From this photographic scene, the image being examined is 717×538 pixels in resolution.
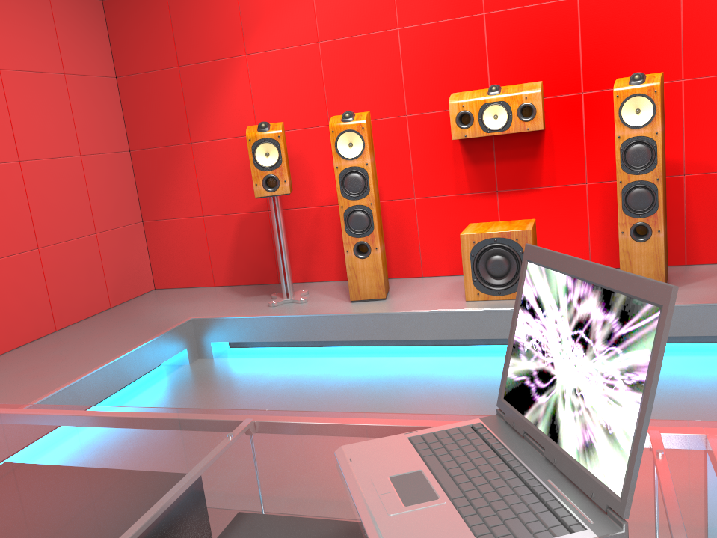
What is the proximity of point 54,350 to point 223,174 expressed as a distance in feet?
5.24

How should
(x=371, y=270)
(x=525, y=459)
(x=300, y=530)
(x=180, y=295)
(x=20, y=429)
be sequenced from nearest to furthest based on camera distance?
(x=300, y=530), (x=525, y=459), (x=20, y=429), (x=371, y=270), (x=180, y=295)

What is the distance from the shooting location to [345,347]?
3.78 meters

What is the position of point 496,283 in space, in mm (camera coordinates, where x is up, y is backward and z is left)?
(-77, -3434, -715)

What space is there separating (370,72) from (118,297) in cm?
222

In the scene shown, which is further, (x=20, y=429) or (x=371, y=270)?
(x=371, y=270)

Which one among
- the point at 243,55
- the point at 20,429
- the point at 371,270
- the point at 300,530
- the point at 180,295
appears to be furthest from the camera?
the point at 180,295

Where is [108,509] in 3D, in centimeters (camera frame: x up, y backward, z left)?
(-34, -94, 36)

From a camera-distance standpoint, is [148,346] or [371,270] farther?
[371,270]

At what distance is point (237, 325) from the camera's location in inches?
148

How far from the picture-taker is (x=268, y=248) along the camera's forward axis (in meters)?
4.48

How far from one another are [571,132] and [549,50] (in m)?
0.47

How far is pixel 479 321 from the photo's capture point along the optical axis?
3.32 metres

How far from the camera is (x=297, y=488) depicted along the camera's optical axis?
935mm

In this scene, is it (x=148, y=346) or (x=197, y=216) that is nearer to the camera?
(x=148, y=346)

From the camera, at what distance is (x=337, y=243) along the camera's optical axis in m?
4.31

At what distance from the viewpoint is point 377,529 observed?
30.8 inches

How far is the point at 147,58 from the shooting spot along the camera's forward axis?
14.6ft

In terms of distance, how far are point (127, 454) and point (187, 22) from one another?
378 cm

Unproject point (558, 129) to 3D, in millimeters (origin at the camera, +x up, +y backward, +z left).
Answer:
(787, -3754, -1128)

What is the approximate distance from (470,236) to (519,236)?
243 millimetres

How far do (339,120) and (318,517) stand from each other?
2.95 meters

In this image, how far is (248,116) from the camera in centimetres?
431
